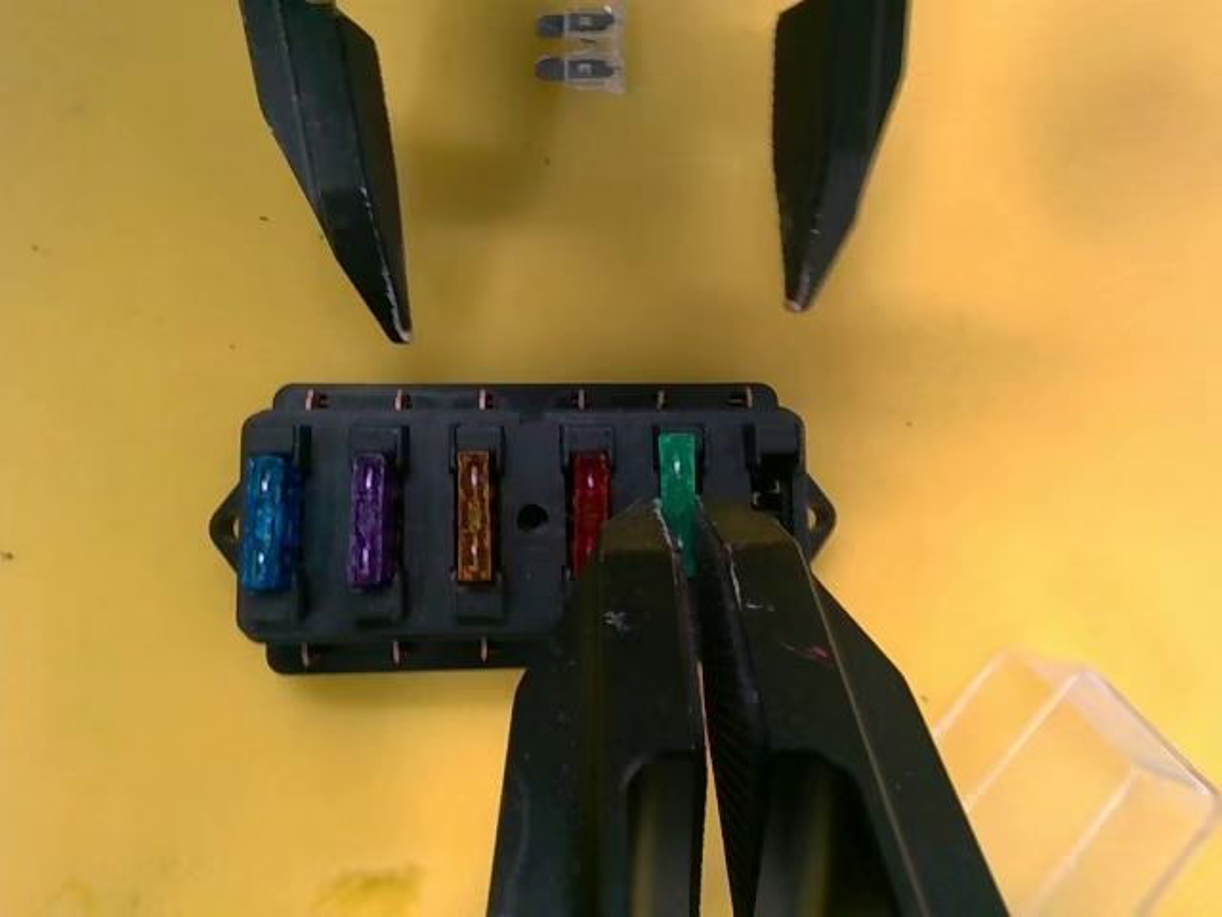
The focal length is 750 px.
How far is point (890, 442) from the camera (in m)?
0.152
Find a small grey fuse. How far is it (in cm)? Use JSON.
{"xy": [579, 48], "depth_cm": 15.4}
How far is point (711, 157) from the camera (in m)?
0.155
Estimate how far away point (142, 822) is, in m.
0.129
